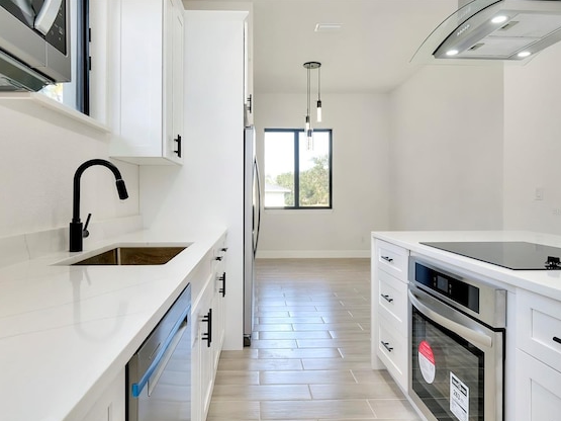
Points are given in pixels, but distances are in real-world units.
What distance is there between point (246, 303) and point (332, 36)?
3299 millimetres

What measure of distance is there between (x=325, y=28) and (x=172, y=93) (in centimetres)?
249

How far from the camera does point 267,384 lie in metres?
2.10

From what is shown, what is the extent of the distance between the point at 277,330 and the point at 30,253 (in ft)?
6.89

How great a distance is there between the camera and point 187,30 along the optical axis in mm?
2533

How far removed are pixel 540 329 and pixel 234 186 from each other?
6.48 ft

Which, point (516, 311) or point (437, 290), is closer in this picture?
point (516, 311)

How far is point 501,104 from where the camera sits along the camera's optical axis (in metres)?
3.68

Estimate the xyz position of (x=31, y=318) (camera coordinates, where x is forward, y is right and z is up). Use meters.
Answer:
(0.63, -0.45, -0.20)

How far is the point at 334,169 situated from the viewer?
6.61 metres

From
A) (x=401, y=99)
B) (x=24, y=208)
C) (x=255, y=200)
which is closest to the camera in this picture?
(x=24, y=208)

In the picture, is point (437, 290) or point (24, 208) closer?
point (24, 208)

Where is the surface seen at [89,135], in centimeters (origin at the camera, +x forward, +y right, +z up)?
(181, -99, 39)

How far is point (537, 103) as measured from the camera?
289 centimetres

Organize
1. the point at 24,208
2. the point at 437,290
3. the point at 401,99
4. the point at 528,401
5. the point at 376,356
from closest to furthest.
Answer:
the point at 528,401 → the point at 24,208 → the point at 437,290 → the point at 376,356 → the point at 401,99

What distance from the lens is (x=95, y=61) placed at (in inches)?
77.1

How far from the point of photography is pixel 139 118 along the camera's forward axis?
6.68 feet

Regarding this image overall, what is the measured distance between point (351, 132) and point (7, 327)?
6.50 meters

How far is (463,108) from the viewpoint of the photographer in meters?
4.37

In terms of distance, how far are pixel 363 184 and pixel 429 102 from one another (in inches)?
74.8

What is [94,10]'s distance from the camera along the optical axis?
1948 mm

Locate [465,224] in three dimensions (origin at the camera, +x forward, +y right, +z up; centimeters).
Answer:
(435, 219, -16)

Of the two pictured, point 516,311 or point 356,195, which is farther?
point 356,195
